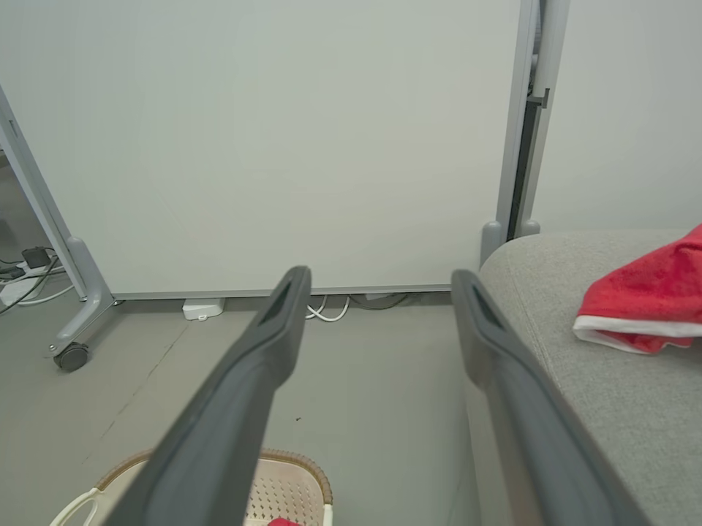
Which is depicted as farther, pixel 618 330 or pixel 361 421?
pixel 361 421

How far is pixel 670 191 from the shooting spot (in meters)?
0.647

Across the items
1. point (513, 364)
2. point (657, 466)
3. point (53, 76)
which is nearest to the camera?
point (513, 364)

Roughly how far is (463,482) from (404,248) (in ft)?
1.488

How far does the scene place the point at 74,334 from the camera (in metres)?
0.831

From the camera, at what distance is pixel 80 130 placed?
0.717m

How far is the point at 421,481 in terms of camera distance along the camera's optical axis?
53.7 cm

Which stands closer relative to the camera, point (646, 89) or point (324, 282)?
point (646, 89)

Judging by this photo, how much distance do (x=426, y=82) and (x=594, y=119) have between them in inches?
12.34

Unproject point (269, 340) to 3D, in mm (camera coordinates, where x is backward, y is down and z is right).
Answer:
(-81, 17, -18)

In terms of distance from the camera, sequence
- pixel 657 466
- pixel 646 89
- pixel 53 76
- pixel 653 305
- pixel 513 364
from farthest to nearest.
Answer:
pixel 53 76, pixel 646 89, pixel 653 305, pixel 657 466, pixel 513 364

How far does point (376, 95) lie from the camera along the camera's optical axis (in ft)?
2.051

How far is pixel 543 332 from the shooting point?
317 millimetres

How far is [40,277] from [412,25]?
1.297 m

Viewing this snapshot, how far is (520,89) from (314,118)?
370 millimetres

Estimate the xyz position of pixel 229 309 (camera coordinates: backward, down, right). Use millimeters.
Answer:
(-961, 121, -316)

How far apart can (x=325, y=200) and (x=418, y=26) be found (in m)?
0.353

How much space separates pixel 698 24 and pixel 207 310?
1.145m

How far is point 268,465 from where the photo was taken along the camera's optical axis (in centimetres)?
44.6

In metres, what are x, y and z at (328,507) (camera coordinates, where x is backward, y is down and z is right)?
(-0.377, 0.259, -0.024)

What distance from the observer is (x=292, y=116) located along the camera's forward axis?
2.168 ft

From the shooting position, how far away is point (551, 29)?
53.9 centimetres

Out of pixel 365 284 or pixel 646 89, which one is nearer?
pixel 646 89
